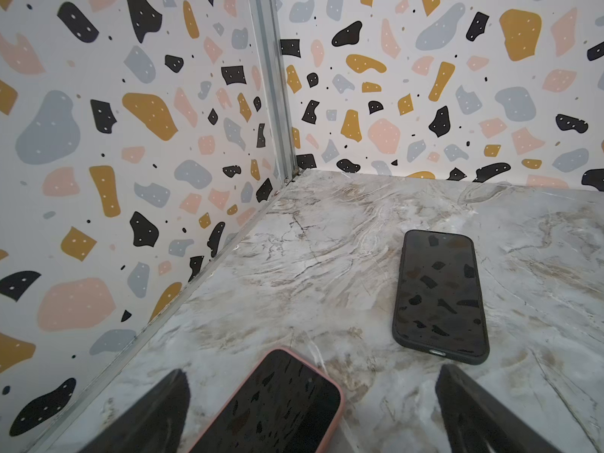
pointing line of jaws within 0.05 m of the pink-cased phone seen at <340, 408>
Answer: No.
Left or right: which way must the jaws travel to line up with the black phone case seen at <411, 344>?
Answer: Right!
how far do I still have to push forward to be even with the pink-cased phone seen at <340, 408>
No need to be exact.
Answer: 5 cm along the approach axis.
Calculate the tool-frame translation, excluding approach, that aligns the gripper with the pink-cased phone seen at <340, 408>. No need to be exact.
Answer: Shift 2 cm right and 9 cm down.
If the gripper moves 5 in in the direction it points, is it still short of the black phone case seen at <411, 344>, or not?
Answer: No.
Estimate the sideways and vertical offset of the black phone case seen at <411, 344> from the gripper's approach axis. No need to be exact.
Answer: You'd move 9 cm right and 8 cm down.
